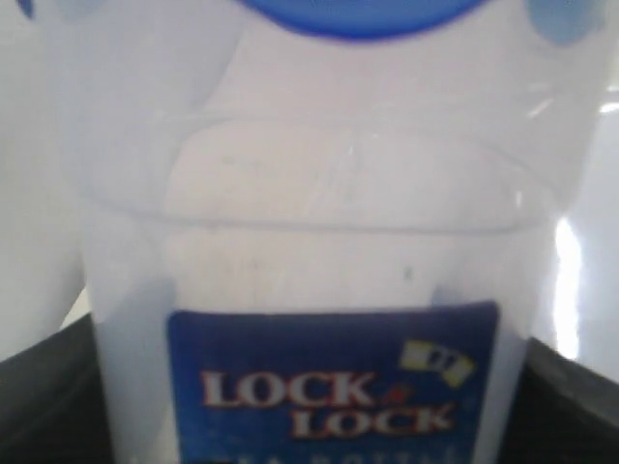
Depth order question: does the spot at (41, 193) come after the spot at (571, 316) going away from the camera? yes
farther from camera: the spot at (43, 158) than the spot at (614, 79)? yes
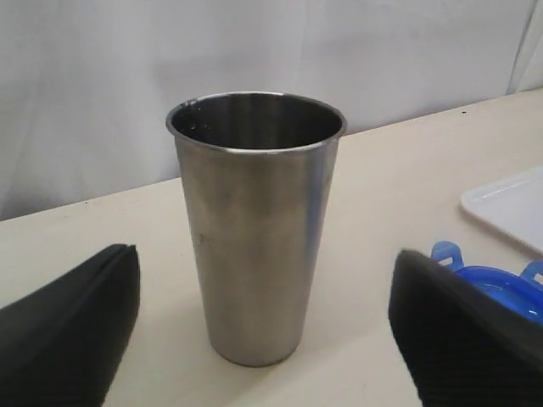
Depth order question: does the spot at (451, 119) come after the shiny tapered steel cup at pixel (254, 229) going away from the camera? yes
farther from camera: the spot at (347, 318) than the spot at (238, 336)? yes
